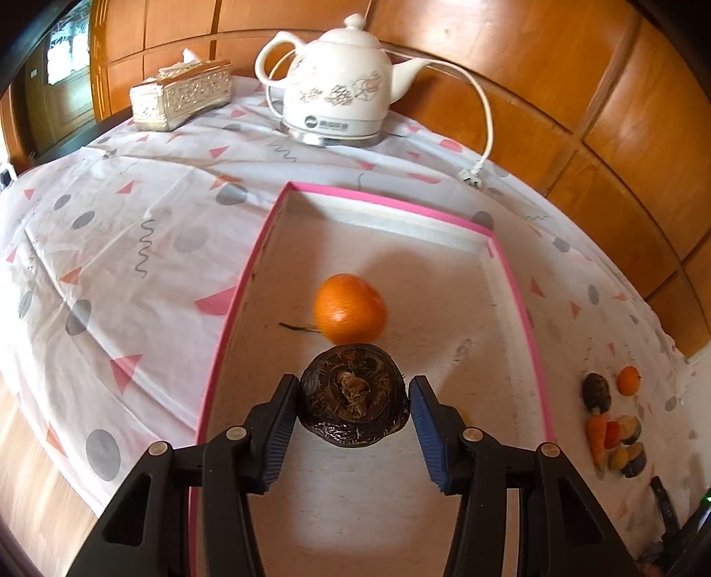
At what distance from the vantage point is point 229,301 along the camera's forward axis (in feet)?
0.52

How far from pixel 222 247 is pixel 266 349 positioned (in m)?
0.09

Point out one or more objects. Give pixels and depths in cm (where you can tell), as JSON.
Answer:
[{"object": "orange", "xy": [350, 310], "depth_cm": 13.2}, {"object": "white electric kettle", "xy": [338, 104], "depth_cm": 25.7}, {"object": "patterned tissue box", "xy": [182, 96]}, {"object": "pink-rimmed tray", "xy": [516, 284]}, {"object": "white tablecloth", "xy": [133, 249], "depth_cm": 16.2}]

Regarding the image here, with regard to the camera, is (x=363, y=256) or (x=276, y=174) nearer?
(x=363, y=256)

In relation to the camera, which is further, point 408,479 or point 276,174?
point 276,174

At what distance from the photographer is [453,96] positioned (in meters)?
0.31

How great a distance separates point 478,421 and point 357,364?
0.10 meters

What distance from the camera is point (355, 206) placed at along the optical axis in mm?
206

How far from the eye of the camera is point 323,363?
10.9 centimetres

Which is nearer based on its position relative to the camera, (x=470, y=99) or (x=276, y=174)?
(x=276, y=174)

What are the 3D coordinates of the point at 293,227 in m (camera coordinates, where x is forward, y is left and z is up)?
(0.199, 0.045, 0.063)

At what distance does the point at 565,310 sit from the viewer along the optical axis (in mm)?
242

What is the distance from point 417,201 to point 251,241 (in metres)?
0.16

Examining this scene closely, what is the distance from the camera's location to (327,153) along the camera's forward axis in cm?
27.5

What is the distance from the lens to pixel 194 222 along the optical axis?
0.19 meters

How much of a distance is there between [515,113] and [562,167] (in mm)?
117

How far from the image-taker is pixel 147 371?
119 mm

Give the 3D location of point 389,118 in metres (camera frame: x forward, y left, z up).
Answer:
(0.358, -0.059, 0.306)
